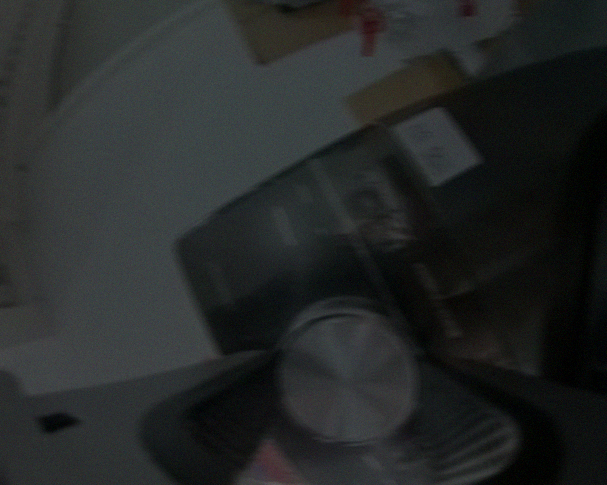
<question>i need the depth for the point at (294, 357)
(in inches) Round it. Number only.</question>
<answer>4</answer>
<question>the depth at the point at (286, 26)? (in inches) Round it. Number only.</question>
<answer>36</answer>
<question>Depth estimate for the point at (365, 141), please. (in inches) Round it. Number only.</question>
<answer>5</answer>
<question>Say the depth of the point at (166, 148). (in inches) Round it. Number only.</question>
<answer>40</answer>
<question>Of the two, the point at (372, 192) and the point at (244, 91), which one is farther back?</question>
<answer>point at (244, 91)</answer>
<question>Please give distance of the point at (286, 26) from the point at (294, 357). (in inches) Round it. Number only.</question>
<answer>52</answer>
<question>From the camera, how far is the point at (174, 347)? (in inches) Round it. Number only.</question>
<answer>38</answer>
